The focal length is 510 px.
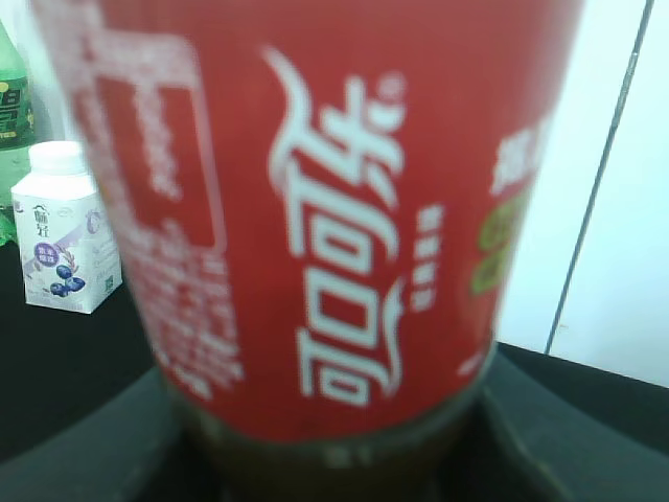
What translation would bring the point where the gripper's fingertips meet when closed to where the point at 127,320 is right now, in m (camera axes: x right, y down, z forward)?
(-0.177, 0.050, 0.318)

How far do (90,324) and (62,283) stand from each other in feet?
0.145

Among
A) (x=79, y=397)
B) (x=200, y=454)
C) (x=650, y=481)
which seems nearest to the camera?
(x=650, y=481)

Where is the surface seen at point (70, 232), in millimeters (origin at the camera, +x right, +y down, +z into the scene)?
(-216, 1, 419)

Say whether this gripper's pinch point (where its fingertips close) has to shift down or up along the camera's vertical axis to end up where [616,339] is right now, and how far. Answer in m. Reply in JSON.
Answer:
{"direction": "down", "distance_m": 0.061}

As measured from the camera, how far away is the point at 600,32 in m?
0.329

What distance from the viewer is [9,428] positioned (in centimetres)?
34.0

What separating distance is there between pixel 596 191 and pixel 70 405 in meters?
0.398

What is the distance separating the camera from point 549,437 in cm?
6.7

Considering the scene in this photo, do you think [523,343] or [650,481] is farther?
[523,343]

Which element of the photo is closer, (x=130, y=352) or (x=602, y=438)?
(x=602, y=438)

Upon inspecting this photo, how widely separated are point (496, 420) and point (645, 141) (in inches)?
13.73

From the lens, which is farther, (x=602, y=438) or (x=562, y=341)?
(x=562, y=341)

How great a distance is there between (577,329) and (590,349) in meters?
0.021

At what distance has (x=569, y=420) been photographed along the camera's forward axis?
0.071 m

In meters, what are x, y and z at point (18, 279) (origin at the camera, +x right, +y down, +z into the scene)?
(-0.302, 0.045, 0.490)

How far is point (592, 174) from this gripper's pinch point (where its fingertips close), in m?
0.313

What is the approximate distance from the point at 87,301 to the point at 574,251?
1.316ft

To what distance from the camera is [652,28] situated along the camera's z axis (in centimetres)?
32.5

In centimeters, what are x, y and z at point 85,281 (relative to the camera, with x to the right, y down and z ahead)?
(-21.3, 4.2, 43.8)

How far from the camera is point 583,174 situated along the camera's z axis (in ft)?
1.205

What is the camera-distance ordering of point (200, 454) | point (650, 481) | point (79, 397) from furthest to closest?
point (79, 397) > point (200, 454) > point (650, 481)

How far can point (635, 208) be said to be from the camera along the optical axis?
0.374 metres

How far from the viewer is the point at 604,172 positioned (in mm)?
365

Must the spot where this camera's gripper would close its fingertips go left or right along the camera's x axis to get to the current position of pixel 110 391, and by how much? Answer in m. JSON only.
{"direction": "left", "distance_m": 0.159}

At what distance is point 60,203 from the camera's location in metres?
0.406

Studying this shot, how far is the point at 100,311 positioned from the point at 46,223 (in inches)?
3.43
